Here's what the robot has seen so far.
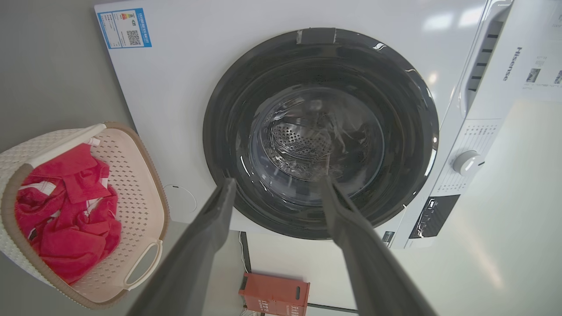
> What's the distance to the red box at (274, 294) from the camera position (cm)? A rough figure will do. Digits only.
182
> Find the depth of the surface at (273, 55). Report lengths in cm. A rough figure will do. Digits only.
40
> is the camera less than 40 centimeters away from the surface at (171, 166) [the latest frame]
No
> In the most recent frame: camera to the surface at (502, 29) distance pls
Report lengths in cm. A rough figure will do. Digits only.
36
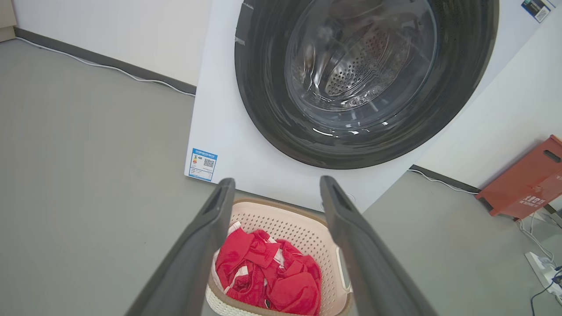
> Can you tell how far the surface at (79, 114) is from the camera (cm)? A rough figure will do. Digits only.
74
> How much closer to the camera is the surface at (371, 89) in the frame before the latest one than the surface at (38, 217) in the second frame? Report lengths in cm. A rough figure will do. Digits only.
7
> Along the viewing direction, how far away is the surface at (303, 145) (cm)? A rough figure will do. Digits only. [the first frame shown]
56
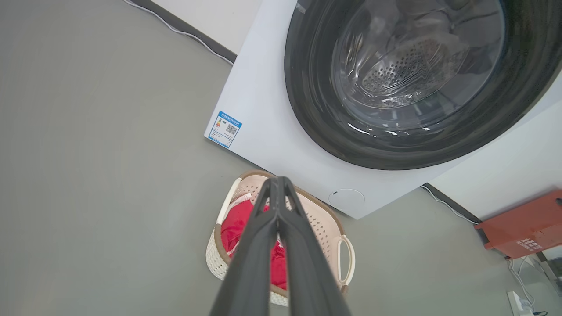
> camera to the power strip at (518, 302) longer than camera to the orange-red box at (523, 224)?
No
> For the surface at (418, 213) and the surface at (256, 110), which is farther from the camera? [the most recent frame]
surface at (418, 213)
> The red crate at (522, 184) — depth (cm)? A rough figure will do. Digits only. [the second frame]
135
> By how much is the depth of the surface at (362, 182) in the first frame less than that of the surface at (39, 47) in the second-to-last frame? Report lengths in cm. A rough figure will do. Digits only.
41
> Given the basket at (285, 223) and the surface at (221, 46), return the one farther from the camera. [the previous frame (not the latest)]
basket at (285, 223)
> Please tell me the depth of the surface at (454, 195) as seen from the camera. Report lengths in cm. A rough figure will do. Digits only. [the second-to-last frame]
143
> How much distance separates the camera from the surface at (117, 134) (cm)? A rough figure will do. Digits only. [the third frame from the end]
41
